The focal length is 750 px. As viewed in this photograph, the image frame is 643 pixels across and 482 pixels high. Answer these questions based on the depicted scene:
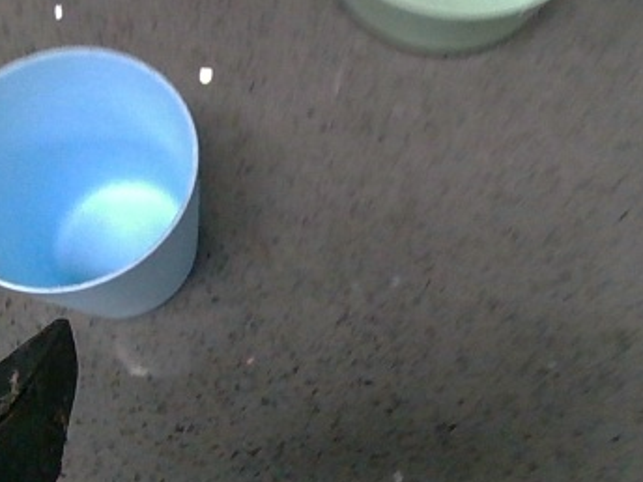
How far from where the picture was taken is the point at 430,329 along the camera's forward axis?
0.925 ft

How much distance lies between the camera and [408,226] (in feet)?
0.967

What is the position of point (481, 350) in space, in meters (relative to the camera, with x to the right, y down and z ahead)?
(0.059, 0.040, 0.280)

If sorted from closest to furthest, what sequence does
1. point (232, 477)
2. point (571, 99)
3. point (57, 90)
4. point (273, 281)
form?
point (57, 90) → point (232, 477) → point (273, 281) → point (571, 99)

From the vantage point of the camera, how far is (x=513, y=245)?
0.294 metres

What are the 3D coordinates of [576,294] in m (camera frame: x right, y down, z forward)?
(0.097, 0.020, 0.289)

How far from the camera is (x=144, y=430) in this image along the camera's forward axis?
266 millimetres

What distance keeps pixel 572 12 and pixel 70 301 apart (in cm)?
25.1

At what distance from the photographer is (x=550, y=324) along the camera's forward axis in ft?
0.933

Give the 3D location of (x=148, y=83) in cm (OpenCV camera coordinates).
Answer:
(-5.3, -4.9, 22.5)

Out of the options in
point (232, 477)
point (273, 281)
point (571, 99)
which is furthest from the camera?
point (571, 99)

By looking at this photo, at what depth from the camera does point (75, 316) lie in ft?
0.910

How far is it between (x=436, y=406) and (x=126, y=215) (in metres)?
0.136

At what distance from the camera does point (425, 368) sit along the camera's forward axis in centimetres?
27.7

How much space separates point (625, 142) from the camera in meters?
0.310

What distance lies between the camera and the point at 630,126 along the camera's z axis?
313 mm

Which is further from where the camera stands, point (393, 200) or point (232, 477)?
point (393, 200)

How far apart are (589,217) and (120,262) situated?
0.606 ft

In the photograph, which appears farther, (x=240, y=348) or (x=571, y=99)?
(x=571, y=99)

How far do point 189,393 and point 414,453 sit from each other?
82 millimetres

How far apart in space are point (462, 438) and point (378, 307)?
55 millimetres

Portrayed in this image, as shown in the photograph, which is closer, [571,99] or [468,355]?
[468,355]

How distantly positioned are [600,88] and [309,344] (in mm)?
167
